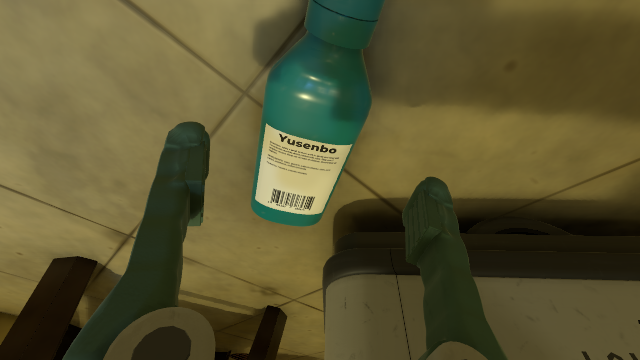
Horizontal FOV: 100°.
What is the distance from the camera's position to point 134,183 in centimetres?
30.0

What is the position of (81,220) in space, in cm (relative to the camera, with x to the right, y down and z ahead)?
(-31.5, 5.3, 35.5)

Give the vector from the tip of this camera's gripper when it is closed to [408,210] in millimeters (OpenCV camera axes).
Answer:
(48, 18, 3)

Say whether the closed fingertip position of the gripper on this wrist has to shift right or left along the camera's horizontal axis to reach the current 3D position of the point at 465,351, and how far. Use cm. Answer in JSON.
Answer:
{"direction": "right", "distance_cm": 3.7}

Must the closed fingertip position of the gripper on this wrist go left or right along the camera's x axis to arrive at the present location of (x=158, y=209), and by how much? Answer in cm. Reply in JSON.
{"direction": "left", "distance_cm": 4.5}

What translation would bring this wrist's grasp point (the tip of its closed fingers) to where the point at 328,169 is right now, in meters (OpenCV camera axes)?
(0.009, -0.006, 0.080)

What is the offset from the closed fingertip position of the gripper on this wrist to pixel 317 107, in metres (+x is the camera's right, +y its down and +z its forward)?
(0.001, -0.044, 0.039)

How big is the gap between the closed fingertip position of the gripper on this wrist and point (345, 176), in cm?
14.7

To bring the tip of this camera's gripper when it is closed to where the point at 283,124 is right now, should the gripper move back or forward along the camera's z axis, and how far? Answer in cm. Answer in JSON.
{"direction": "forward", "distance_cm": 5.1}

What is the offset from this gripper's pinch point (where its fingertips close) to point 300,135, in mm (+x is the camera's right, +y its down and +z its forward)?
(-12, -29, 55)

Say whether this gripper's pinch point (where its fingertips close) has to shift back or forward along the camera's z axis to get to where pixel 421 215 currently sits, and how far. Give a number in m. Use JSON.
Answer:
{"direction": "back", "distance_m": 0.019}

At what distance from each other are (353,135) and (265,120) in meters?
0.064

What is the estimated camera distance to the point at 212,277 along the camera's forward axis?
0.461m

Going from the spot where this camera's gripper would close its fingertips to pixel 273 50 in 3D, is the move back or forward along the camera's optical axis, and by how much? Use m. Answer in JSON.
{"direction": "forward", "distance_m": 0.058}

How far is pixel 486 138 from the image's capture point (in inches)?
9.46

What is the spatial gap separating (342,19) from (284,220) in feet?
0.595

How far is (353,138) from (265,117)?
0.065 m

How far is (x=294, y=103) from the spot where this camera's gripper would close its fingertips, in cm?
6.2

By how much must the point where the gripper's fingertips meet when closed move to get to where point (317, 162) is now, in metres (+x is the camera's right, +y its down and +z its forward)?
(0.000, -0.011, 0.073)

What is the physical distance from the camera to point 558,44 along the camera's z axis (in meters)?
0.184
